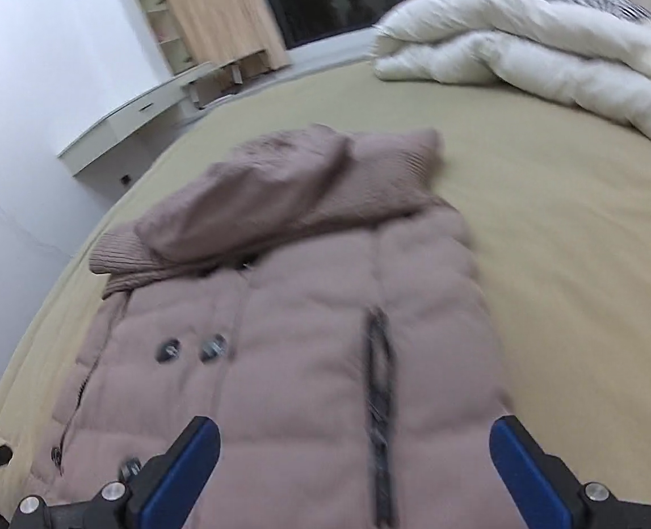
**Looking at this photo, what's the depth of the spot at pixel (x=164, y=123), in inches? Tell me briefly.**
93.0 in from the camera.

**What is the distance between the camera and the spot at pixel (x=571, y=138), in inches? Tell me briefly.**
That's 16.8 in.

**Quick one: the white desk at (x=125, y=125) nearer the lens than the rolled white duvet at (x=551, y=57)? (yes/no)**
No

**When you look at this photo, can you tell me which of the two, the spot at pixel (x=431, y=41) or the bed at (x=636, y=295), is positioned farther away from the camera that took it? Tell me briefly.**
It would be the spot at pixel (x=431, y=41).

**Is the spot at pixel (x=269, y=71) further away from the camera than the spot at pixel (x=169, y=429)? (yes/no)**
Yes

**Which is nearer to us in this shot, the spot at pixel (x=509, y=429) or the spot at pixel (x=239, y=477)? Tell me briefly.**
The spot at pixel (x=509, y=429), by the look of it.

